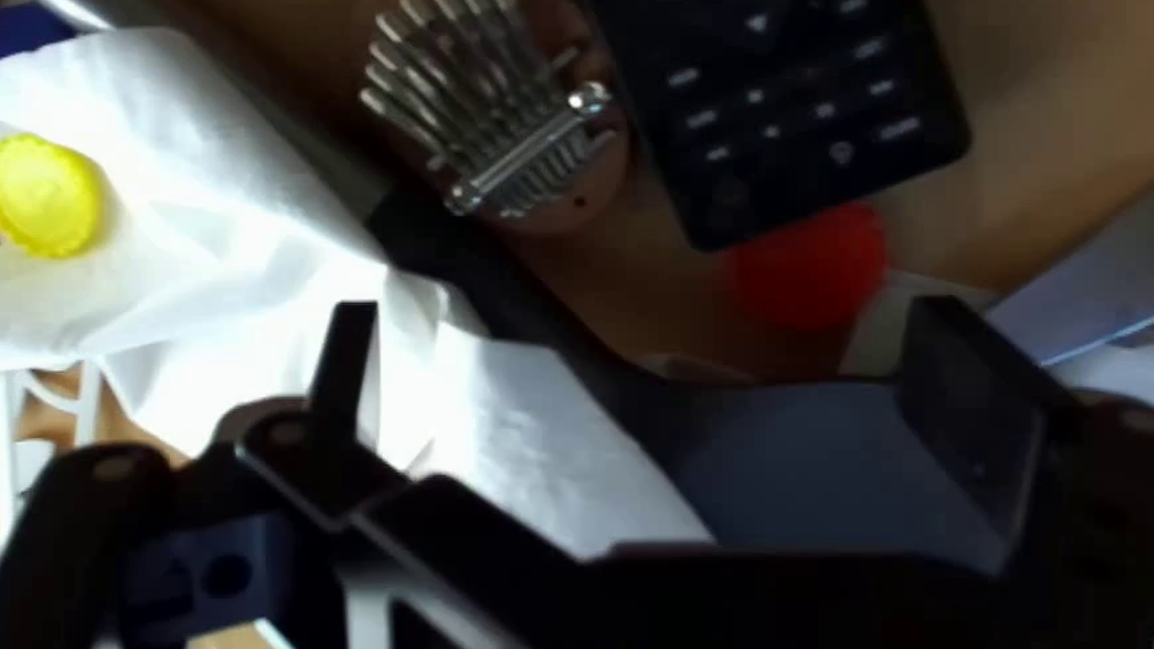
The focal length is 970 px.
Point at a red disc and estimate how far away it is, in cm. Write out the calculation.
Location: (808, 270)
Opposite edges: (739, 304), (885, 248)
Span in the image = √((885 - 739)² + (304 - 248)²) = 156 px
Physical span ≈ 3.2 cm
Distance = focal length × physical span / span in the image = 970 × 3.2 / 156 = 19.9 cm
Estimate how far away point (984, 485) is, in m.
0.13
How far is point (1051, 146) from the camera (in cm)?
19.6
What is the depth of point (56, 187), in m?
0.23
